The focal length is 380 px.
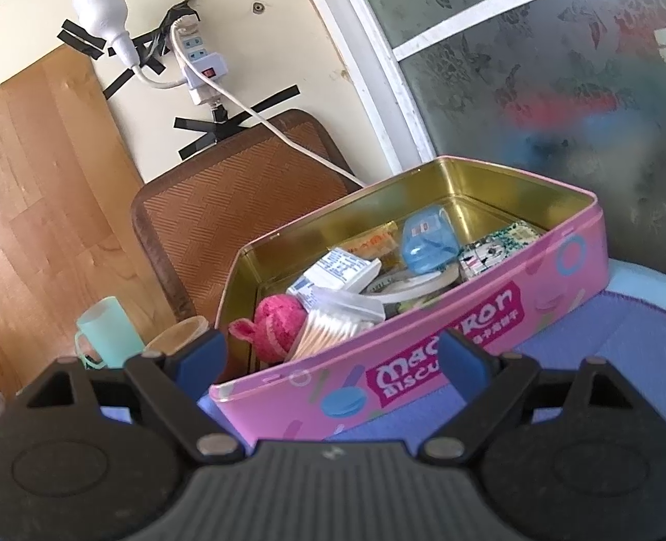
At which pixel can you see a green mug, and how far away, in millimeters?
(106, 331), 492 millimeters

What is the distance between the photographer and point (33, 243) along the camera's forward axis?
50.6 cm

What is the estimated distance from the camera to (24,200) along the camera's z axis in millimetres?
482

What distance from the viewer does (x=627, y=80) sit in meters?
0.24

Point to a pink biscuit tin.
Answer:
(392, 377)

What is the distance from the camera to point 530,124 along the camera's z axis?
1.313 feet

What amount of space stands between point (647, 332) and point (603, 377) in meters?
0.17

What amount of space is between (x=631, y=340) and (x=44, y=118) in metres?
0.77

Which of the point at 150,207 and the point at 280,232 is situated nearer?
the point at 280,232

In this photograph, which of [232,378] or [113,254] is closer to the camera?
[232,378]

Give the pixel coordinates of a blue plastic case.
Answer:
[426,240]

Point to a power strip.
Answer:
[197,63]

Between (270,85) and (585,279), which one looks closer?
(585,279)

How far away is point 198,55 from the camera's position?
0.50 meters

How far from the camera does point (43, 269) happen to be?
1.714 ft

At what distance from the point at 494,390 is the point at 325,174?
57.0cm

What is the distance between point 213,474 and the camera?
0.05 m

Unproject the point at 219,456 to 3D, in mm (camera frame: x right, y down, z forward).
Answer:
(-18, 31, 56)

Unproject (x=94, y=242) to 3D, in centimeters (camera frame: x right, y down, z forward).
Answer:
(-39.5, -3.9, 54.7)

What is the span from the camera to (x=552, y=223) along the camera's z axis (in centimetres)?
29.1

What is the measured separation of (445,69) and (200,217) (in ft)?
1.41
